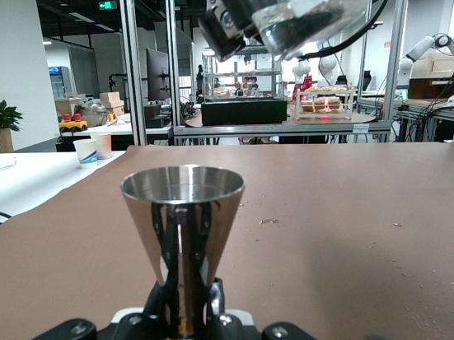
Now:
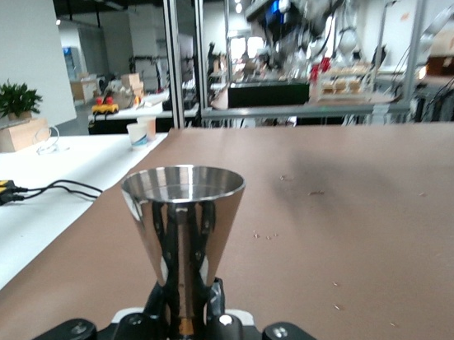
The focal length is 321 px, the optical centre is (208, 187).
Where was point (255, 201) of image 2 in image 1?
hidden
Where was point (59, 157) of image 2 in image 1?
out of view
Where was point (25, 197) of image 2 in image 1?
out of view
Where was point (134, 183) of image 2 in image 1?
moved
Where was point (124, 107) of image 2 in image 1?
[94, 124]
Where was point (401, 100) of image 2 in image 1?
[381, 120]
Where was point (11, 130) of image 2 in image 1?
out of view
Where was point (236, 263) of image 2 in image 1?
hidden
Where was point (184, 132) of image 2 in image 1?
[143, 149]
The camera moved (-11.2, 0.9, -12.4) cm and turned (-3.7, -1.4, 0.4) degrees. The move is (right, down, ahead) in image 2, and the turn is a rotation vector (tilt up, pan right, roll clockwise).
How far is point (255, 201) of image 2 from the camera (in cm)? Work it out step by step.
In image 1: hidden, so can't triangulate
Estimated depth ≈ 65.0 cm
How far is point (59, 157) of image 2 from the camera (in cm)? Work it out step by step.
In image 1: out of view, so can't triangulate
Estimated depth ≈ 108.5 cm
